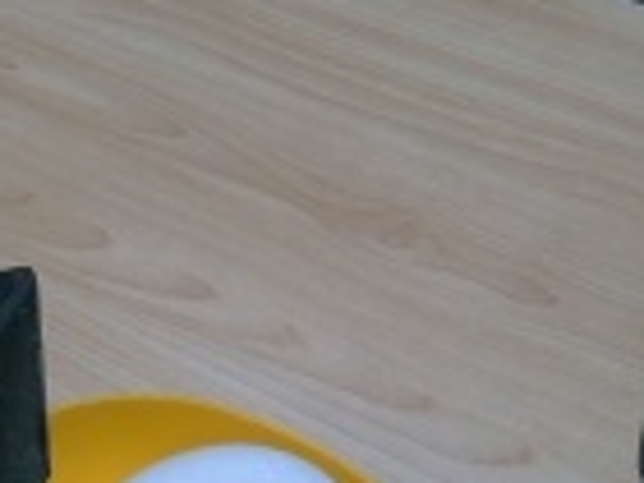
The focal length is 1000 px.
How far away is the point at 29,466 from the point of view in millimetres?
93

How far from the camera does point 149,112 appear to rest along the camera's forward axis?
409 millimetres

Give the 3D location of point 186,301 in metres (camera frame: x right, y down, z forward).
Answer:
(-0.046, 0.020, 0.333)

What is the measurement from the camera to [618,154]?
1.225 feet

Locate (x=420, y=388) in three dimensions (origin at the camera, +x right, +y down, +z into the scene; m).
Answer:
(0.029, 0.044, 0.301)

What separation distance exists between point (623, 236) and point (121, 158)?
18.8 cm

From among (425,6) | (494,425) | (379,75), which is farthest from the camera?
(425,6)

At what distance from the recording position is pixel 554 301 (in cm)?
32.4

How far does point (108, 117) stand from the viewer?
40.8 cm

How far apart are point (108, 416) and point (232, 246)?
0.412 ft

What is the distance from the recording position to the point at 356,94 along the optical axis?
1.342ft

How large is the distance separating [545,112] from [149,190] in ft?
0.506

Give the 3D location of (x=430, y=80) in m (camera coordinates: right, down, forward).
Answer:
(0.043, -0.065, 0.413)

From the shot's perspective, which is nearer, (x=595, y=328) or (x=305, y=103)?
(x=595, y=328)

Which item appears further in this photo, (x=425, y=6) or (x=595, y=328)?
(x=425, y=6)

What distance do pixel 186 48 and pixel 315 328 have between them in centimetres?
17.4

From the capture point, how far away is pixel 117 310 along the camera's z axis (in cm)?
33.1

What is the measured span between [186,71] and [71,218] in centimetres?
9.6

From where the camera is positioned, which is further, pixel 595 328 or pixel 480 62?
pixel 480 62

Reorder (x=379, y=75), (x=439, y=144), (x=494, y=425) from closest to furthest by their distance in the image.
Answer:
(x=494, y=425), (x=439, y=144), (x=379, y=75)

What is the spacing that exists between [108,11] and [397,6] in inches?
5.27

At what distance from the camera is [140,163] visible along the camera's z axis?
1.266ft

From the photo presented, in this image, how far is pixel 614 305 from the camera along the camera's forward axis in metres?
0.321
